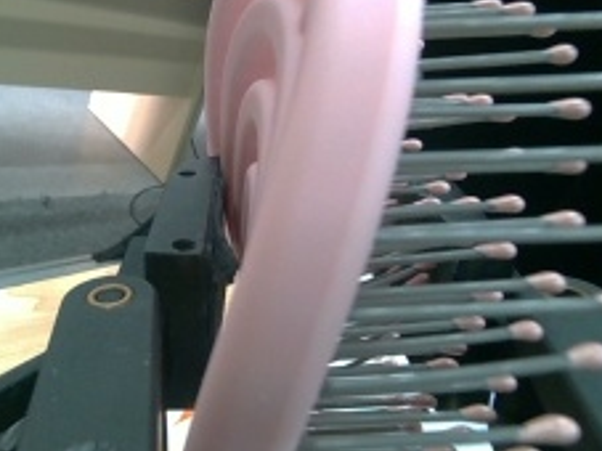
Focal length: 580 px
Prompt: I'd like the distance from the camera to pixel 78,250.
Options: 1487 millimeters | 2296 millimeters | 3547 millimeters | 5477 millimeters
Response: 1487 millimeters

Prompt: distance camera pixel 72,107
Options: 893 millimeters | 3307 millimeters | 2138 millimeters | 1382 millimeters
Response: 2138 millimeters

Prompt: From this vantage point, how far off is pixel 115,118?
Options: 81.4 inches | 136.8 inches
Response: 81.4 inches

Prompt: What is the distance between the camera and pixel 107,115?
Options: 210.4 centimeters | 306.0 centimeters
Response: 210.4 centimeters

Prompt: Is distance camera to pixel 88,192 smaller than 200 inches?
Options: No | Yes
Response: Yes

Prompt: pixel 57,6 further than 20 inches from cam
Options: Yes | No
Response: Yes

